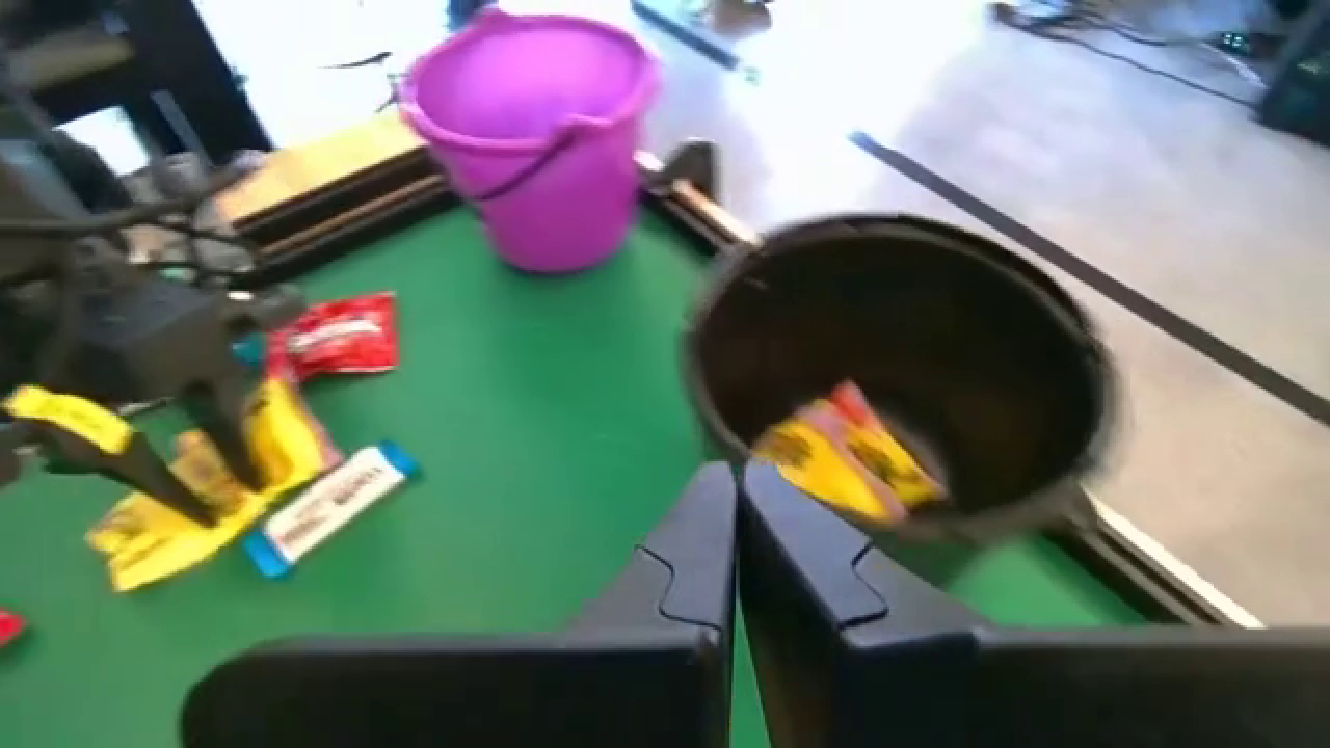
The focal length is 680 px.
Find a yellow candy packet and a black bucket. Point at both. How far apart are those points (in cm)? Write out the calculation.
Yellow candy packet: pixel (154, 543), depth ≈ 36.9 cm
Black bucket: pixel (884, 302), depth ≈ 36.9 cm
Offset across the image ≈ 42.4 cm
Depth offset = 36.9 - 36.9 = 0.0 cm
Distance = √(offset across the image² + depth offset²) = √(42.4² + 0.0²) = 42.4 cm
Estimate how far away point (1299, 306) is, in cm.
164.0
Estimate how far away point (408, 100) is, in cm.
41.6
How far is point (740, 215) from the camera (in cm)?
192.2
